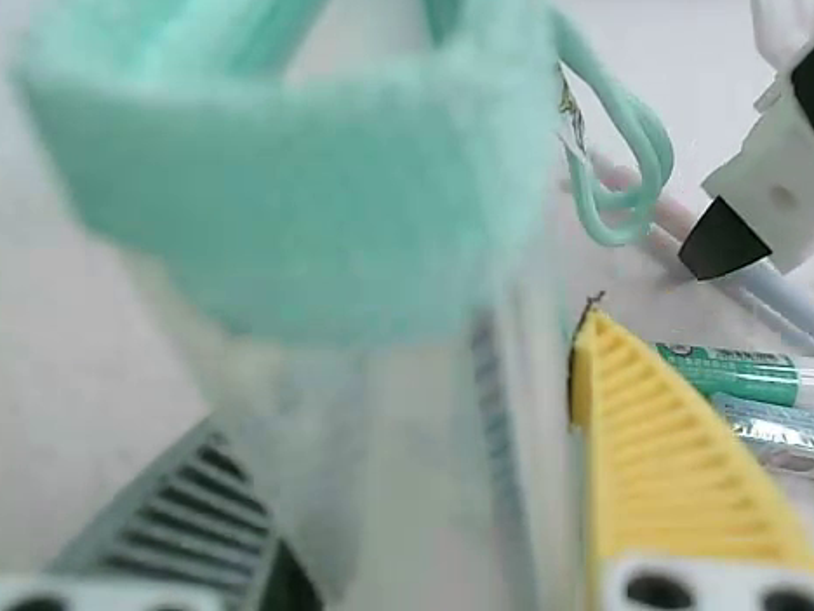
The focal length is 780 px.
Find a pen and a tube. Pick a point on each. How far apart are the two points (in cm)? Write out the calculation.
Pen: at (802, 307), depth ≈ 30.2 cm
Tube: at (741, 373), depth ≈ 27.1 cm
Gap across the image ≈ 4.0 cm
Depth gap = 30.2 − 27.1 = 3.1 cm
Distance = √(gap across the image² + depth gap²) = √(4.0² + 3.1²) = 5.1 cm
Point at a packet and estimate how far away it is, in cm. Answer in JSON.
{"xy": [811, 439], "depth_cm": 26.2}
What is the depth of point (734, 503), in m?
0.11
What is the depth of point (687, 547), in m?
0.10
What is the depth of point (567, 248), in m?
0.32
